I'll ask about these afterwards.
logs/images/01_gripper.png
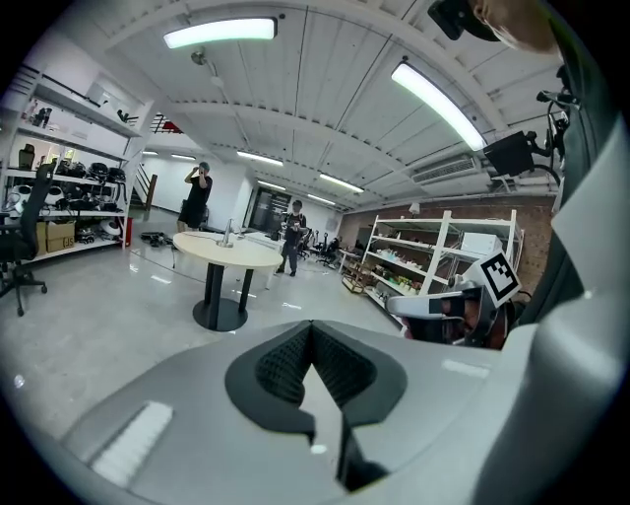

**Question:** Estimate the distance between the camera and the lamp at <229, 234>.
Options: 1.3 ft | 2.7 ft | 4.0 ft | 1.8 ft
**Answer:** 4.0 ft

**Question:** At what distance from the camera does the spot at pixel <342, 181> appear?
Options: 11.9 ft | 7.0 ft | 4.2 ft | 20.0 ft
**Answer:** 11.9 ft

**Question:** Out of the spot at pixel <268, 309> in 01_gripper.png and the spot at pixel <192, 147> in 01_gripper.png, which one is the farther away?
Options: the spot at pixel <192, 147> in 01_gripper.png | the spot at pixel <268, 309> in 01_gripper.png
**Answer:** the spot at pixel <192, 147> in 01_gripper.png

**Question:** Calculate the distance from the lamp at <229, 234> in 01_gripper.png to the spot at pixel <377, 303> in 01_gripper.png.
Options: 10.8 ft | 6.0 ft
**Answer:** 10.8 ft

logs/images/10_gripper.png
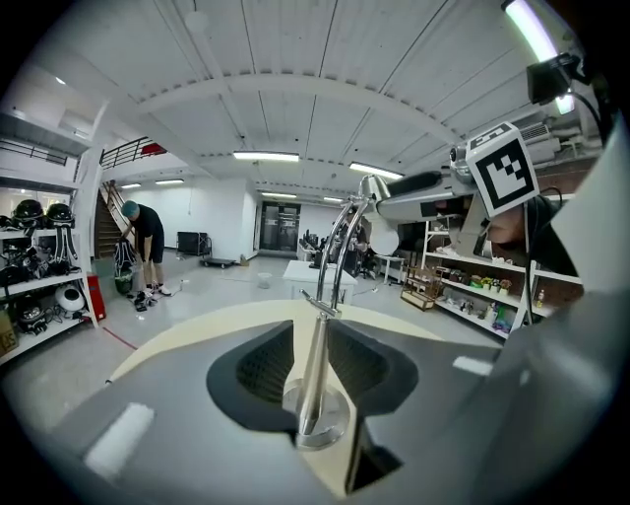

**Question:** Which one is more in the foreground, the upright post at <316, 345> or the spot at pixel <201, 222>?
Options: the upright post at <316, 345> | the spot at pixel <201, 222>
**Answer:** the upright post at <316, 345>

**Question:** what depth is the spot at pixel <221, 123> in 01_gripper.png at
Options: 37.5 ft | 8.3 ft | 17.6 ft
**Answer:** 8.3 ft

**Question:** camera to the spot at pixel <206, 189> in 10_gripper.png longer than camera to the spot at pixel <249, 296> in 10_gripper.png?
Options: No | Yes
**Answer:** Yes

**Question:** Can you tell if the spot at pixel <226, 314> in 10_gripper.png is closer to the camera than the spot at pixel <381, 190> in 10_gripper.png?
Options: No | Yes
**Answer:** No

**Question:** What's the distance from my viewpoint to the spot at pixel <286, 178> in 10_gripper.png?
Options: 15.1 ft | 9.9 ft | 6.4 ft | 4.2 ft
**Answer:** 15.1 ft

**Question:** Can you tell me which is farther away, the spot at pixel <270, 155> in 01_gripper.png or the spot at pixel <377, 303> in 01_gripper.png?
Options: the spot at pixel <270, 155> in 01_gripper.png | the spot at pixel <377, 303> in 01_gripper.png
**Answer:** the spot at pixel <270, 155> in 01_gripper.png

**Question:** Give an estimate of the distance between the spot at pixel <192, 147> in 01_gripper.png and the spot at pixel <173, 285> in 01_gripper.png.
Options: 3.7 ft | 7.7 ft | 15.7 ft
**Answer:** 15.7 ft

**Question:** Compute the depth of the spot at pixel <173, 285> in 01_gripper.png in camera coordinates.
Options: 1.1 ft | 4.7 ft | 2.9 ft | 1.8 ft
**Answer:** 4.7 ft

